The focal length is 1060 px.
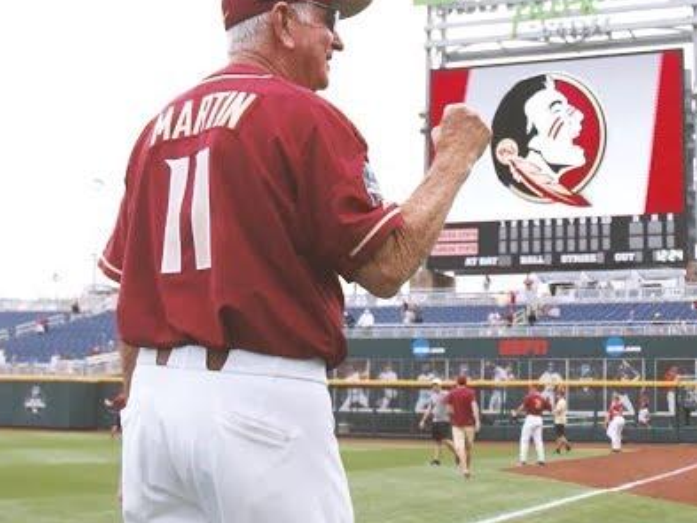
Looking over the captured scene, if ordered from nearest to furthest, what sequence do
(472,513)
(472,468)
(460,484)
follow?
(472,513)
(460,484)
(472,468)

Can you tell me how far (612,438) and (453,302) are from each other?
1305 cm

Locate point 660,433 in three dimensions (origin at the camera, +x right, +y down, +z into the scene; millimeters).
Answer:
(7916, 4363, 26857)

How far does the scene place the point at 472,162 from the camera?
80.1 inches

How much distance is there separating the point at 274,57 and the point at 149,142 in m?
0.31

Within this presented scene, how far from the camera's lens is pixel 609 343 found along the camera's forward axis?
29495 millimetres

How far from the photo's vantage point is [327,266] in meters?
1.95

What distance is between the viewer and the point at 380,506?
10975mm

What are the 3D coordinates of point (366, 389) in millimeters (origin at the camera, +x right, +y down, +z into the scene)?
(508, 3630, 30355)

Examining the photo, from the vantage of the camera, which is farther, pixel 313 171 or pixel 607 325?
pixel 607 325

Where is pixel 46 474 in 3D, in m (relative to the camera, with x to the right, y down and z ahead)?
(-4.16, 2.93, 14.88)

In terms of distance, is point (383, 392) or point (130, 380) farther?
point (383, 392)

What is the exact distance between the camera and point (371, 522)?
9.49 metres

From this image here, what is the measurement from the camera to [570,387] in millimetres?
28649

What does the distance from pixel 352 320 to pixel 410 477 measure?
1956cm

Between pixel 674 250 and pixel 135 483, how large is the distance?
3020 cm

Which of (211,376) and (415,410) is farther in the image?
(415,410)

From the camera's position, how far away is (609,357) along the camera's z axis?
29.4 metres

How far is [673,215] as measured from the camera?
30703 mm

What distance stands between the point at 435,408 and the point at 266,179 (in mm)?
18020

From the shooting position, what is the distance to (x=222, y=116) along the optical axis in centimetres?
198

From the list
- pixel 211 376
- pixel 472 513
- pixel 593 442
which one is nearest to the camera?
pixel 211 376

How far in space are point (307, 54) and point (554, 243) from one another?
3060cm
